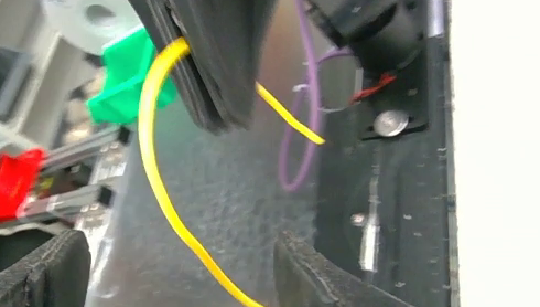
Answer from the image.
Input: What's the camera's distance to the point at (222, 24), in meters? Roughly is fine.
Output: ~0.14 m
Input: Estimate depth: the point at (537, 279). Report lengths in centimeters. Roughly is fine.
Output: ~36 cm
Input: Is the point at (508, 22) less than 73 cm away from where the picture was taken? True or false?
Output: true
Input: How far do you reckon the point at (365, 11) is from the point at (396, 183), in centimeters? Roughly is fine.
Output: ~15 cm
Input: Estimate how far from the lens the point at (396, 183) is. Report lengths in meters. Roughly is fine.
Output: ~0.46 m
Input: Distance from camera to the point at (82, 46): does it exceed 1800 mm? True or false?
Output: false
